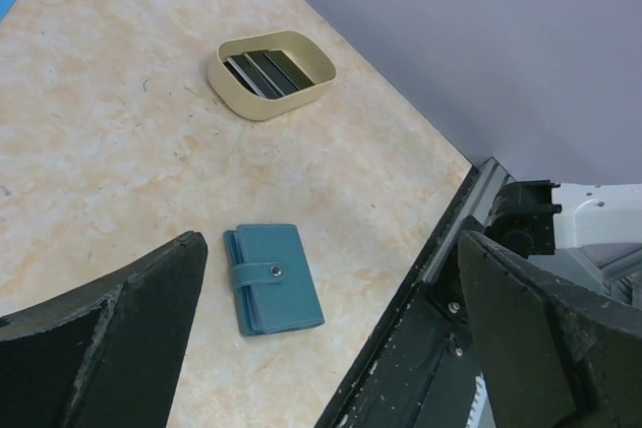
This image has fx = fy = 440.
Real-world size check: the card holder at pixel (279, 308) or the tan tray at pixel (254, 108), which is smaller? the card holder
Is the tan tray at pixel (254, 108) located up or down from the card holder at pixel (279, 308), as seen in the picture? up
